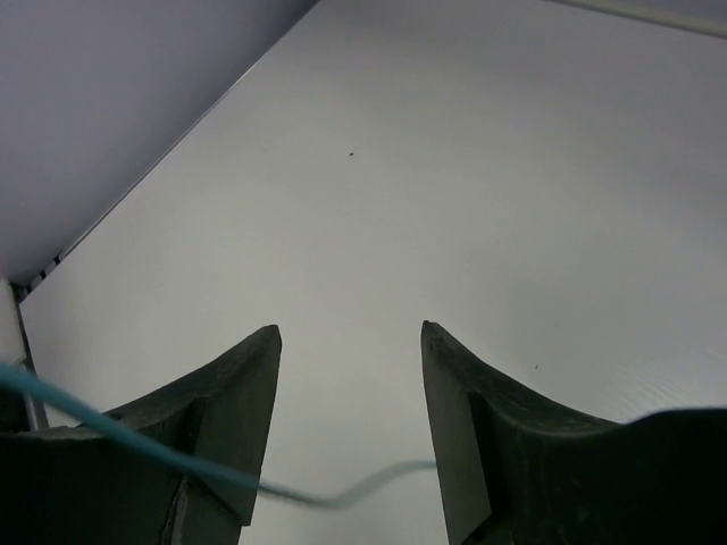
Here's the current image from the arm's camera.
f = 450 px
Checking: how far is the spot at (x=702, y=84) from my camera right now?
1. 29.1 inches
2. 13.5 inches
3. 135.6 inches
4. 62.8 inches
2
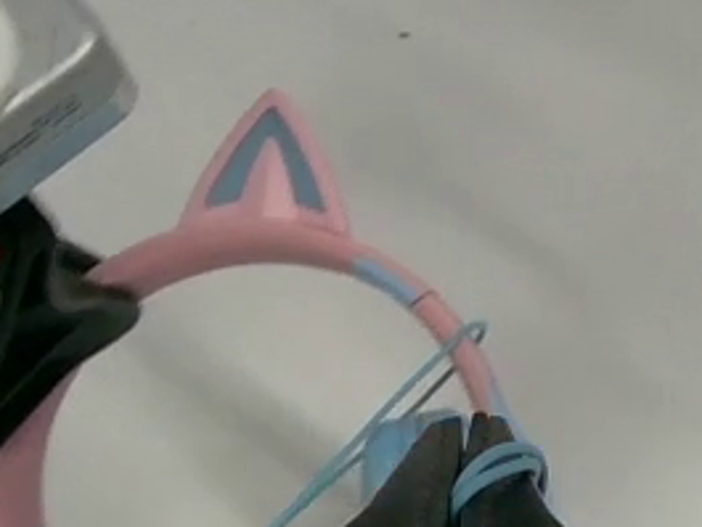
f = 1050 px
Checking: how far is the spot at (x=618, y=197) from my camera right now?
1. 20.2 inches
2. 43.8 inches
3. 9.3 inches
1
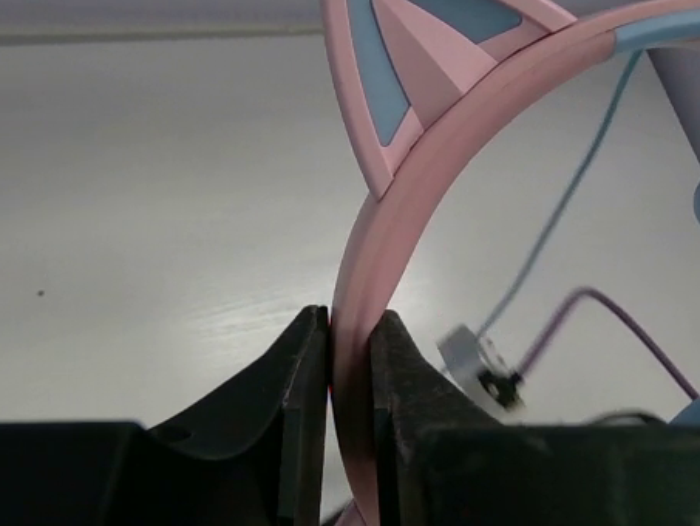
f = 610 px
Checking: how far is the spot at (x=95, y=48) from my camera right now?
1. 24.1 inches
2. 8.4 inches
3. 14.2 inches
1
